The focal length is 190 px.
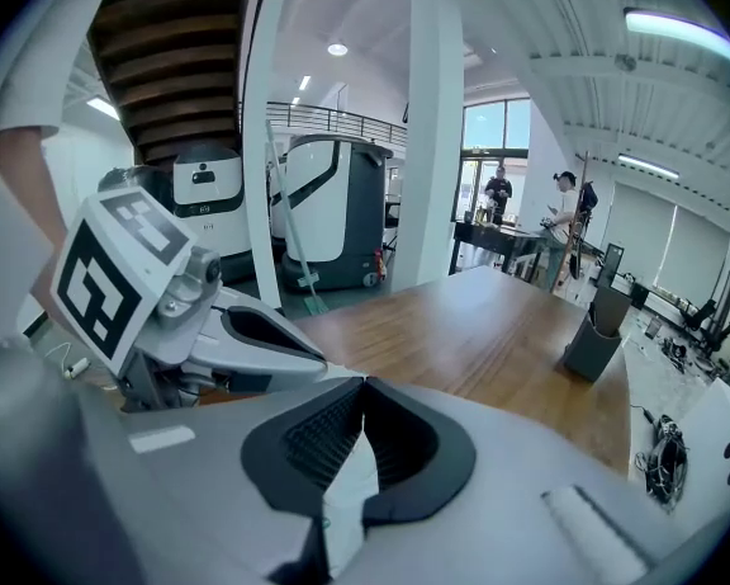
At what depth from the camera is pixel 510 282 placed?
2.012 feet

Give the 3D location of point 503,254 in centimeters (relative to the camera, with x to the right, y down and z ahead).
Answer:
(91.1, -24.2, 107.9)

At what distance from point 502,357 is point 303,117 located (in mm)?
7548

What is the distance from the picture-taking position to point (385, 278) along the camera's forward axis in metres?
1.61

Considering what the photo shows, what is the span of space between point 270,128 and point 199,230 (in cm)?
95.3

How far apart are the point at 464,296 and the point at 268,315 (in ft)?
1.64

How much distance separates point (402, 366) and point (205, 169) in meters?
1.63

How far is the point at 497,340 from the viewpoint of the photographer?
0.34m

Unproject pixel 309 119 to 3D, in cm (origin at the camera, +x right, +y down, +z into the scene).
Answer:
(-181.9, -563.5, 479.3)

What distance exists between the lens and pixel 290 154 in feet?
3.21

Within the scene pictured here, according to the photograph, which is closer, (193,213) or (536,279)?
(193,213)

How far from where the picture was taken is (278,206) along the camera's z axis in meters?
1.66

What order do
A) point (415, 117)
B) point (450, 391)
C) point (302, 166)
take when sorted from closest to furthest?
point (450, 391), point (415, 117), point (302, 166)

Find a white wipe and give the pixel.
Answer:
[346,495]

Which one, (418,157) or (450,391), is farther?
(418,157)

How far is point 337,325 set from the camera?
371mm

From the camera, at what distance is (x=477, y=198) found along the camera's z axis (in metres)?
5.62

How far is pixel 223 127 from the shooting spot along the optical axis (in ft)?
4.30
